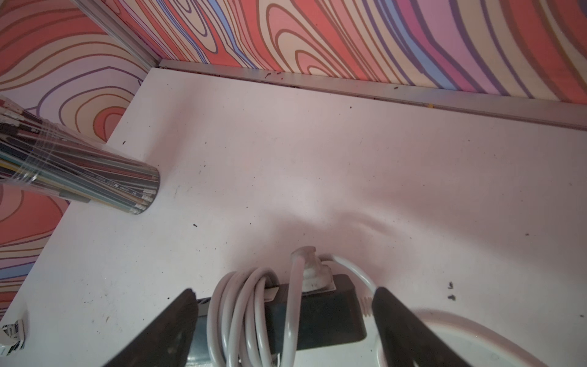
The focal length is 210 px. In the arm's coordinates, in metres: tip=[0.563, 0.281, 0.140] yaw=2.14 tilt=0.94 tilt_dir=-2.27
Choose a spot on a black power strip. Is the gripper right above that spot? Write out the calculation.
Black power strip: at (331, 316)
Where the gripper would land: (318, 294)
Gap right in the image ≈ 0.008 m
Gap up in the image ≈ -0.013 m
Image right, in the arm's axes = (cos(yaw), sin(yaw)) = (cos(2.14), sin(2.14)) = (-0.539, 0.842)
Image up, in the arm's axes = (-sin(yaw), cos(yaw)) = (-0.842, -0.539)
Move = gap right × image right + gap up × image up = 0.008 × (-0.539, 0.842) + (-0.013) × (-0.842, -0.539) = (0.007, 0.014) m
New position = tip + move = (0.563, 0.281) + (0.007, 0.014) = (0.570, 0.295) m
Length of the move = √(0.007² + 0.014²) = 0.016 m
Lined up (within 0.02 m)? 0.016 < 0.02, so yes
